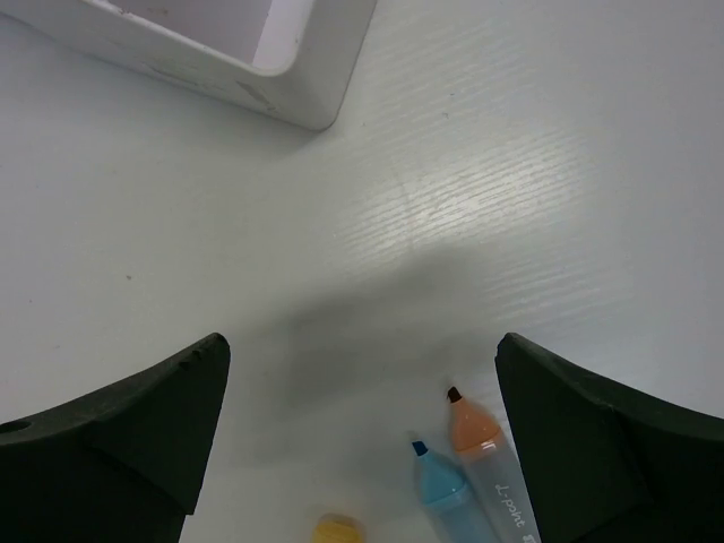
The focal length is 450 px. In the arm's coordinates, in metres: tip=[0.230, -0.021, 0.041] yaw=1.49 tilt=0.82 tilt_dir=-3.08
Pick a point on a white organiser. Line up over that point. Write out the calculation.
White organiser: at (250, 72)
Where the gripper would land: (381, 321)
Offset right in the image ≈ -0.031 m
Offset up in the image ≈ 0.086 m
Image right, in the arm's axes = (cos(yaw), sin(yaw)) = (cos(1.49), sin(1.49)) = (0.081, 0.997)
Image up, in the arm's axes = (-sin(yaw), cos(yaw)) = (-0.997, 0.081)
Move = offset right × image right + offset up × image up = -0.031 × (0.081, 0.997) + 0.086 × (-0.997, 0.081) = (-0.088, -0.024) m
New position = tip + move = (0.230, -0.021) + (-0.088, -0.024) = (0.142, -0.045) m
Length of the move = √((-0.088)² + (-0.024)²) = 0.091 m
Already lined up (within 0.02 m)? 0.091 ≥ 0.02, so no
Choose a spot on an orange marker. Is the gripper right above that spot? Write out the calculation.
Orange marker: at (481, 446)
Where the gripper would land: (381, 321)
Offset right in the image ≈ 0.043 m
Offset up in the image ≈ -0.054 m
Image right, in the arm's axes = (cos(yaw), sin(yaw)) = (cos(1.49), sin(1.49)) = (0.081, 0.997)
Image up, in the arm's axes = (-sin(yaw), cos(yaw)) = (-0.997, 0.081)
Move = offset right × image right + offset up × image up = 0.043 × (0.081, 0.997) + (-0.054) × (-0.997, 0.081) = (0.057, 0.038) m
New position = tip + move = (0.230, -0.021) + (0.057, 0.038) = (0.287, 0.017) m
Length of the move = √(0.057² + 0.038²) = 0.069 m
Lined up (within 0.02 m)? 0.069 ≥ 0.02, so no
